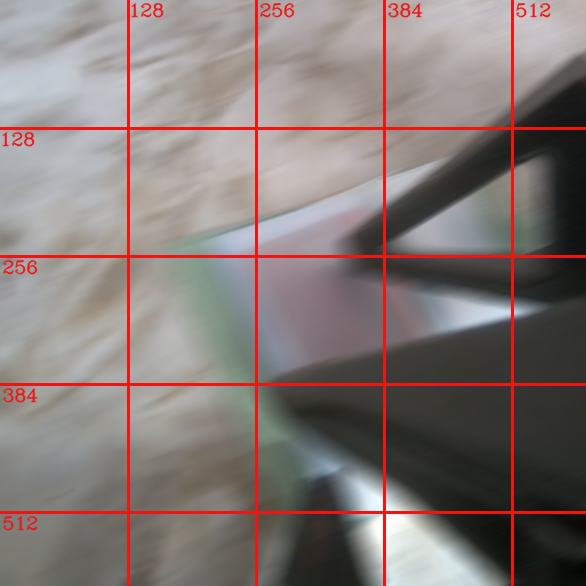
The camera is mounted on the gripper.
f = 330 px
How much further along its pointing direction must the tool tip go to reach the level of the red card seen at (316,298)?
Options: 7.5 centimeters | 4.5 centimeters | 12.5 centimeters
4.5 centimeters
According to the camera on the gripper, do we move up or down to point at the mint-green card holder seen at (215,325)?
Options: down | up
up
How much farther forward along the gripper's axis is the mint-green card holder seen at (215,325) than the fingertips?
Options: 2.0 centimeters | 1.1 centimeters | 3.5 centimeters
3.5 centimeters
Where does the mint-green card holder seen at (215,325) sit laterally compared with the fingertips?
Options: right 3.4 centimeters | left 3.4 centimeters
left 3.4 centimeters
